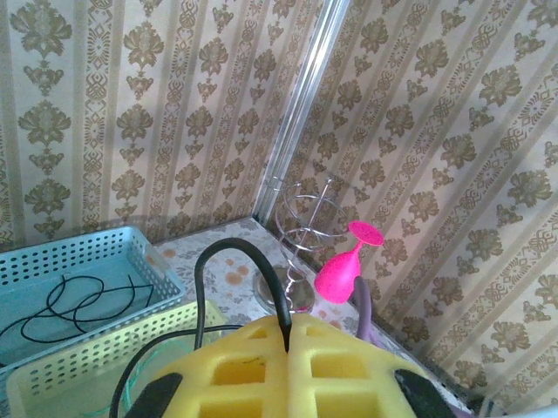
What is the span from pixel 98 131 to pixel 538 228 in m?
0.802

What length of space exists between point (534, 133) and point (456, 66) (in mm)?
187

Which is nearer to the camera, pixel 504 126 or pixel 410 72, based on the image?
pixel 504 126

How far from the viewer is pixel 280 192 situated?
101.3 cm

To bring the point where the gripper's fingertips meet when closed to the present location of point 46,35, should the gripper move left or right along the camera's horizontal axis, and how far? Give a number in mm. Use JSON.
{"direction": "left", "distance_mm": 318}

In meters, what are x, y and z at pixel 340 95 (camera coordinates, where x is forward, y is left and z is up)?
(0.821, -0.142, 0.277)

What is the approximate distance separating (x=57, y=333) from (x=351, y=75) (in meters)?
0.778

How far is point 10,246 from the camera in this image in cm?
57.8

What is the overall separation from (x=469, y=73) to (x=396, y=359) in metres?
0.720

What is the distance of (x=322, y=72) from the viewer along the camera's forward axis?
837 mm

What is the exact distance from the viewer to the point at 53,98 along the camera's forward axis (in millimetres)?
499

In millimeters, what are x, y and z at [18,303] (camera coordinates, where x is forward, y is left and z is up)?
(564, 442, -158)

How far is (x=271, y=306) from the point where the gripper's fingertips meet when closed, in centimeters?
66.2

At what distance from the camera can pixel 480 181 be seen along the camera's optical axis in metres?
0.661

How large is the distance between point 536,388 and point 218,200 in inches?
31.98

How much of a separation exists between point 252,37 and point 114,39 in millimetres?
276

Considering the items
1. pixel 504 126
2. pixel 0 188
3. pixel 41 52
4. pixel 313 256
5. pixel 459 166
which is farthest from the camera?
pixel 313 256

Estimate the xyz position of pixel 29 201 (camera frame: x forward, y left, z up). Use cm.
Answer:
(55.9, 42.0, 1.3)

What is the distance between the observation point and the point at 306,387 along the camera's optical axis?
5.9cm

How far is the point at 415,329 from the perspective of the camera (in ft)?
2.660

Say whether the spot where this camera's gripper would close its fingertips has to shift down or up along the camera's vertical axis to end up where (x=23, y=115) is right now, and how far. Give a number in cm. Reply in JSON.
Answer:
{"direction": "up", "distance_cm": 17.0}

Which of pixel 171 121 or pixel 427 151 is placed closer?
pixel 171 121

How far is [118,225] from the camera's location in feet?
2.364

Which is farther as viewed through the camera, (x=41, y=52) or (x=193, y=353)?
(x=41, y=52)

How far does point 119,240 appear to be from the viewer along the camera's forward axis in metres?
0.688

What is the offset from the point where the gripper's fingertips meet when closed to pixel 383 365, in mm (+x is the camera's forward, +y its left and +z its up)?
(-29, -18, 4)

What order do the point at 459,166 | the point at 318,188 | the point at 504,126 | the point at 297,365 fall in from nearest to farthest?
the point at 297,365
the point at 504,126
the point at 459,166
the point at 318,188
